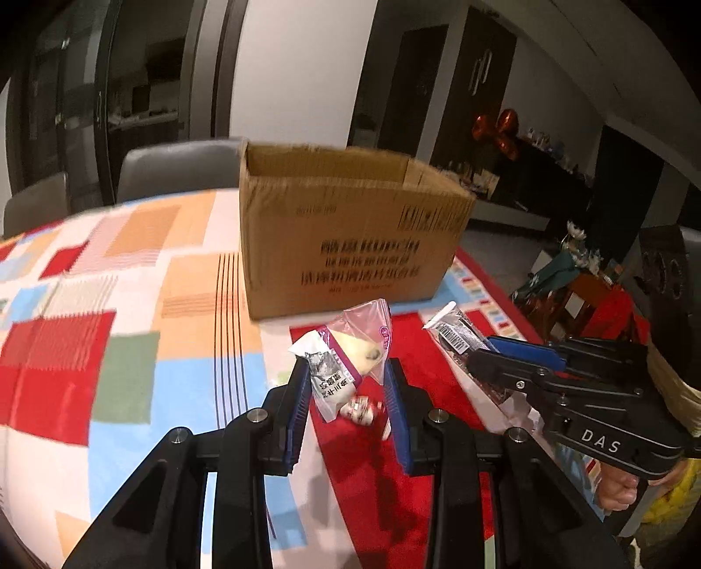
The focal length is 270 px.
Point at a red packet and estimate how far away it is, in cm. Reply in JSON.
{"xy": [359, 409], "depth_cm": 20.1}
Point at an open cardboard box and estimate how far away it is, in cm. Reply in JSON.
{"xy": [351, 245], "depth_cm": 24.3}
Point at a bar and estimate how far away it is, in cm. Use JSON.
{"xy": [456, 335], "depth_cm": 15.8}
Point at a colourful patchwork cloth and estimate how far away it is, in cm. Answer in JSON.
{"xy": [132, 328], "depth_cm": 22.8}
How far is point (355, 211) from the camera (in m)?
0.22
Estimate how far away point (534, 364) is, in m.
0.12
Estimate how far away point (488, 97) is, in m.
1.76
